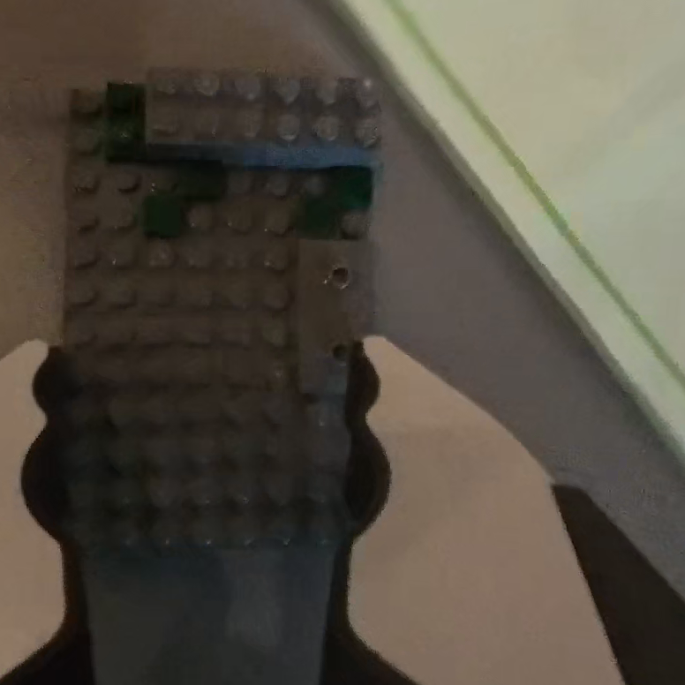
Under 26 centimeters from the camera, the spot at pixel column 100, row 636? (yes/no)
yes
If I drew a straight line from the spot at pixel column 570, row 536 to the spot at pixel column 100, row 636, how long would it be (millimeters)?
98
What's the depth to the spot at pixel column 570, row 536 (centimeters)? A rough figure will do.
9
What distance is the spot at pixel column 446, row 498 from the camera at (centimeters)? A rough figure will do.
9
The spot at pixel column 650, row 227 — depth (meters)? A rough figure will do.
0.18
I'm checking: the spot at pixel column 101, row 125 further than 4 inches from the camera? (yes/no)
yes
